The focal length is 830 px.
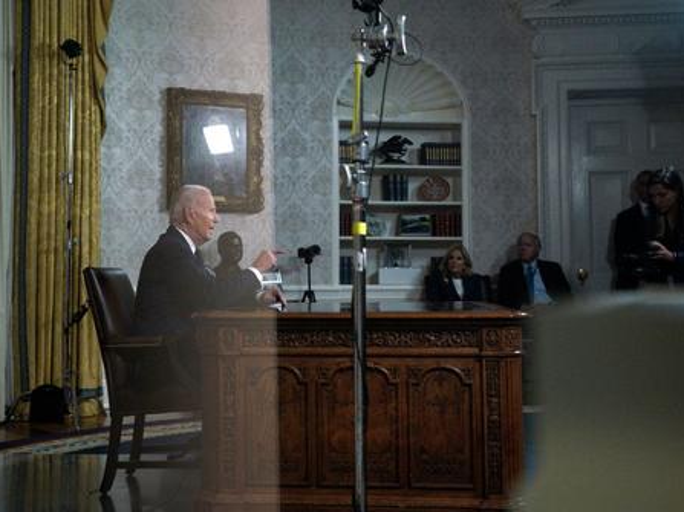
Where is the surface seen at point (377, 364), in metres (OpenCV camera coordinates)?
(0.12, 0.36, 2.73)

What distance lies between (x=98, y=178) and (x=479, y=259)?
2.93 m

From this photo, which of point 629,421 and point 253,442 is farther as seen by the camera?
point 253,442

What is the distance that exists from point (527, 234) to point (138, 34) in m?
3.18

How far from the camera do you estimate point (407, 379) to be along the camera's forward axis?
2720 millimetres

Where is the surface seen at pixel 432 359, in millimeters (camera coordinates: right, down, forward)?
(294, 339, 2715)

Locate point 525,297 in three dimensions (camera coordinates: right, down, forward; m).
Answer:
(1.34, 0.30, 6.12)

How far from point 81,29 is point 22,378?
229 centimetres

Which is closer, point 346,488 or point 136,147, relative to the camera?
point 346,488

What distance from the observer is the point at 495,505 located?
8.64ft

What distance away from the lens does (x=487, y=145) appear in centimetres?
656

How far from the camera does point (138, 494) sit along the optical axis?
3.13m

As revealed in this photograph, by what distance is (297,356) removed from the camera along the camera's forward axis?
109 inches

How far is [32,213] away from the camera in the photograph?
514 centimetres

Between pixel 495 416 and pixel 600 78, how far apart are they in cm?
454

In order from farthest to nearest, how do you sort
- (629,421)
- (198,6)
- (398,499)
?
(198,6) → (398,499) → (629,421)

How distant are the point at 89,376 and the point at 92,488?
6.96 ft

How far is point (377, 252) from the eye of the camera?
21.5ft

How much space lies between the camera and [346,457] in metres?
2.72

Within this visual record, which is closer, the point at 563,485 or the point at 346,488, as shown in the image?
the point at 563,485

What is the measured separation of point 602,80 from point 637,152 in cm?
66

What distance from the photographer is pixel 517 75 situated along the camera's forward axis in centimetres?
661

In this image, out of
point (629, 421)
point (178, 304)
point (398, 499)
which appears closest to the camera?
point (629, 421)
